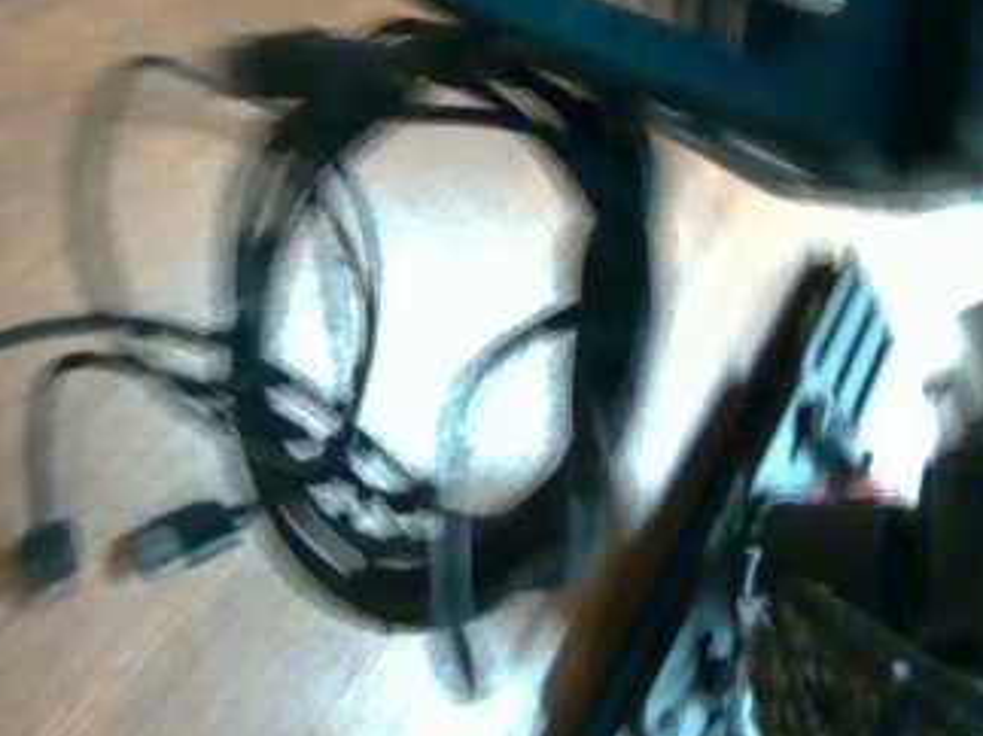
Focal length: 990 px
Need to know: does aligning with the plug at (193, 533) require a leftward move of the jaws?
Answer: yep
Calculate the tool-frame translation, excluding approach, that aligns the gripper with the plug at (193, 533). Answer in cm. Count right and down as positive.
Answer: -5.6, 12.1
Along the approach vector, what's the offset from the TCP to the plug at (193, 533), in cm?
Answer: 15.3
